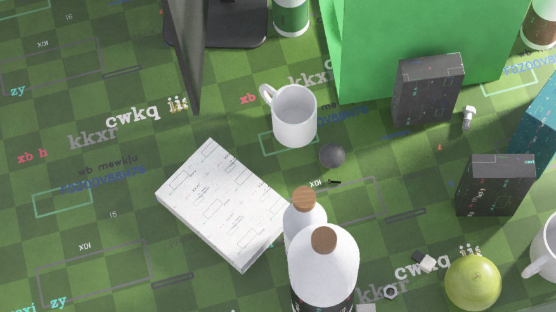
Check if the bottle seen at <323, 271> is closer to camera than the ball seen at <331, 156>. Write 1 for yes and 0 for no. 1
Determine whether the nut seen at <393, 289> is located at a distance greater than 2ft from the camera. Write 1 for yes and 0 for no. 1
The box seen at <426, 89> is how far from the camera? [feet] about 4.4ft
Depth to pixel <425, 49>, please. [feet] about 4.4ft
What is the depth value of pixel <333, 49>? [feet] about 5.0ft
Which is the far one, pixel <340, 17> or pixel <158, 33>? pixel <158, 33>
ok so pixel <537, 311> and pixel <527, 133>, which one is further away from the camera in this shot pixel <537, 311>
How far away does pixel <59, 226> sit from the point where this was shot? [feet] about 4.7ft
